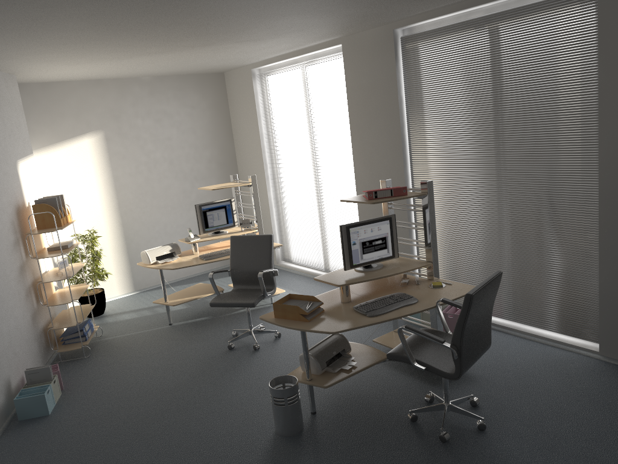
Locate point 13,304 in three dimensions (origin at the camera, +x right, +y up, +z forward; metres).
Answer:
(-2.72, -0.67, 4.94)

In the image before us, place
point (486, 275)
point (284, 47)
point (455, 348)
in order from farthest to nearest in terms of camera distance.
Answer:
point (284, 47)
point (486, 275)
point (455, 348)

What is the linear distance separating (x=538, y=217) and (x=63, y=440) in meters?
4.24

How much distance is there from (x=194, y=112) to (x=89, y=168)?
1.75m

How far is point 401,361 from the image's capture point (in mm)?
3614

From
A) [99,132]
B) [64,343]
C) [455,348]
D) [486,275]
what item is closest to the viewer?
[455,348]

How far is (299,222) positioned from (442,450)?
454 cm

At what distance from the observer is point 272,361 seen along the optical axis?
16.4 ft

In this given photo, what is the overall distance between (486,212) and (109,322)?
15.1 ft

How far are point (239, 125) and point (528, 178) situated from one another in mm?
4780

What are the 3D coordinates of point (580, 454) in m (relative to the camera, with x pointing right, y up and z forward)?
(1.65, -1.35, 3.25)

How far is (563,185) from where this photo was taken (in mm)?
4353

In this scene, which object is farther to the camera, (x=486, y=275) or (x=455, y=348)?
(x=486, y=275)

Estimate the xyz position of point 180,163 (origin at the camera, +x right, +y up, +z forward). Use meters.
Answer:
(-1.90, 1.02, 7.95)

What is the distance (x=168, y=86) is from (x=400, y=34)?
12.3 feet

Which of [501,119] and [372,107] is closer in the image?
[501,119]

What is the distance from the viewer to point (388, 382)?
4.36 m

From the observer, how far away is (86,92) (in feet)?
23.2

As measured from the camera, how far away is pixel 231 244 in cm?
566

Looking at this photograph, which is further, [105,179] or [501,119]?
[105,179]

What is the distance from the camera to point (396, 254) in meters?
4.51

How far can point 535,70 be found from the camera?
14.2 ft

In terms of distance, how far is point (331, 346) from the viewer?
164 inches
